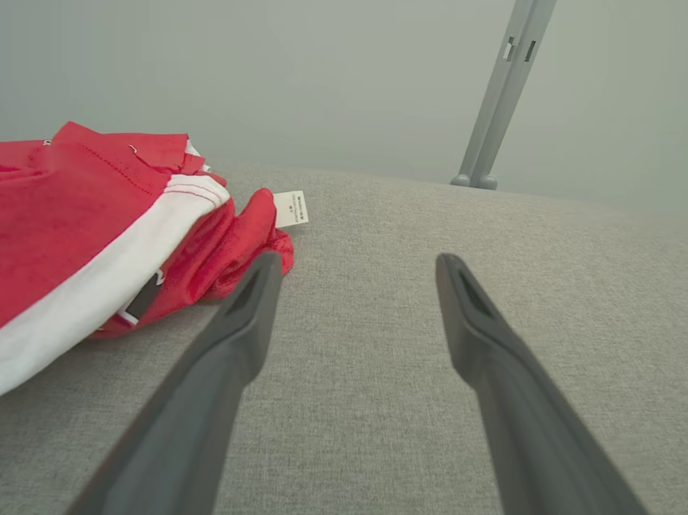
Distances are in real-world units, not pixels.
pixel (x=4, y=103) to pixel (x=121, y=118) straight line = 169 millimeters
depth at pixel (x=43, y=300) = 154 millimeters
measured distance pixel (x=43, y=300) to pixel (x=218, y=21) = 547 millimeters
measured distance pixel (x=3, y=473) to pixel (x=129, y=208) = 122 millimeters
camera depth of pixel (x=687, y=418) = 215 millimeters
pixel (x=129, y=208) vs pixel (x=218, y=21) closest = pixel (x=129, y=208)
